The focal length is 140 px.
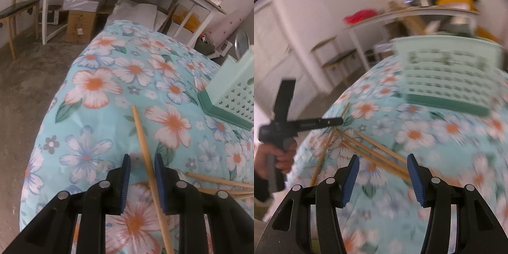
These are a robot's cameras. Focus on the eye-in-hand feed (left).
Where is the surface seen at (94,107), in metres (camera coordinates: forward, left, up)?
(0.136, 0.033, 0.019)

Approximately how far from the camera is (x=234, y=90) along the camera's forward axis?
162 mm

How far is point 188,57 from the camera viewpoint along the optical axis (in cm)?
29.8

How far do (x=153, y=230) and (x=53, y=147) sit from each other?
11.7 centimetres

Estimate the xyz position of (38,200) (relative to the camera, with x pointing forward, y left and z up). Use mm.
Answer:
(87, 79, -63)

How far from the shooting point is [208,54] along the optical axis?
59.28 inches

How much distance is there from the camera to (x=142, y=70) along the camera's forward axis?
195mm

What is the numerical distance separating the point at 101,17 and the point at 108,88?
1.19 meters

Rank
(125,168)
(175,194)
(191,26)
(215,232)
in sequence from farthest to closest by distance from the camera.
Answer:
(191,26) > (125,168) > (175,194) > (215,232)

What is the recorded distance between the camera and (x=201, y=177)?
0.13m

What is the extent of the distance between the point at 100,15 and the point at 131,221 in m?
1.30

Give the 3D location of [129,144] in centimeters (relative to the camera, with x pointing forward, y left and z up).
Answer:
(12.8, -0.2, -1.7)

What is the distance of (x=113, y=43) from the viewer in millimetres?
215

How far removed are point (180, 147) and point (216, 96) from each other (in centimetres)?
12.0

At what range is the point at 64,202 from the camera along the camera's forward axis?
0.07m

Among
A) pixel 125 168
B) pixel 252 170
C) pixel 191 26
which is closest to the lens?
pixel 125 168

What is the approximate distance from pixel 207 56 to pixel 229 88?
1.99m

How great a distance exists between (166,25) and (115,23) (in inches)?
50.54

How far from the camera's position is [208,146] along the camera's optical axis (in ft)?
0.55

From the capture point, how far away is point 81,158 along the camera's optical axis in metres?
0.11

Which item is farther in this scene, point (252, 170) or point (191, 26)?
point (191, 26)

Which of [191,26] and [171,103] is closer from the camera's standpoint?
[171,103]
